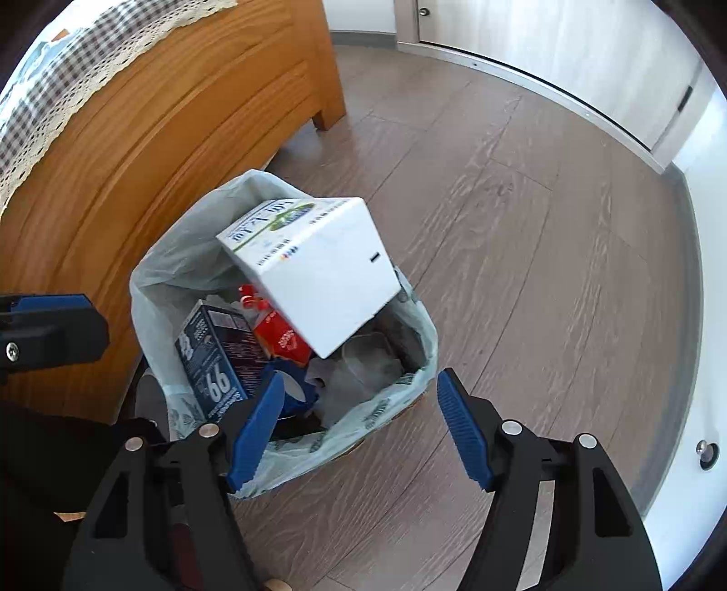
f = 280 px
### The dark blue carton @ (214, 355): less than 10 inches from camera? (Y/N)
Y

### Is the point at (378, 213) more than 10 inches from where the picture was taken? (Y/N)
Y

### Which is further into the scene, the white milk carton @ (318, 282) or the red wrapper @ (282, 341)?
the red wrapper

### So how far away from us is the point at (329, 303) in this picture?
6.2 inches

### Tell me the distance between the camera and the pale green trash bag @ (155, 273).
9.7 inches

